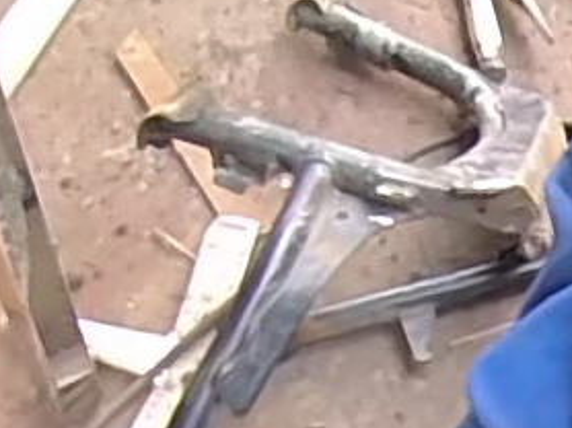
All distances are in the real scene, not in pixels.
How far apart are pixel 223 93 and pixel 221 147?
18.4cm

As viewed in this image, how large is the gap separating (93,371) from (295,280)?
0.140 meters

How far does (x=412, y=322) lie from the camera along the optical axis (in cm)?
62.9

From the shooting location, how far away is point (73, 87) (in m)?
0.764

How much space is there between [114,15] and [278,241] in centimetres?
33.0

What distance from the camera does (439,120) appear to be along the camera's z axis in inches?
28.71

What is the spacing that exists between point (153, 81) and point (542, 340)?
0.523 metres

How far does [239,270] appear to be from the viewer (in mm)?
667

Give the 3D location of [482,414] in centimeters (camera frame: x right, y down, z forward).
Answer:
(4.8, 4.9, 28.3)

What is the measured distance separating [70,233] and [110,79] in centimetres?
12.7

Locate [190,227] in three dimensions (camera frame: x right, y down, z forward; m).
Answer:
(-0.056, 0.008, 0.694)

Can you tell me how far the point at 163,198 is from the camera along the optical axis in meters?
0.715

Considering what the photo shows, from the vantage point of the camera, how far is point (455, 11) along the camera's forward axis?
0.802m

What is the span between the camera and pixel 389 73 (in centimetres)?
74.6

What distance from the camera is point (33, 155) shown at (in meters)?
0.735

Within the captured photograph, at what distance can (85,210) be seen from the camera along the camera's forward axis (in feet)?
2.326

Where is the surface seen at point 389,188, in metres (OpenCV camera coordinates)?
(0.051, -0.013, 0.582)
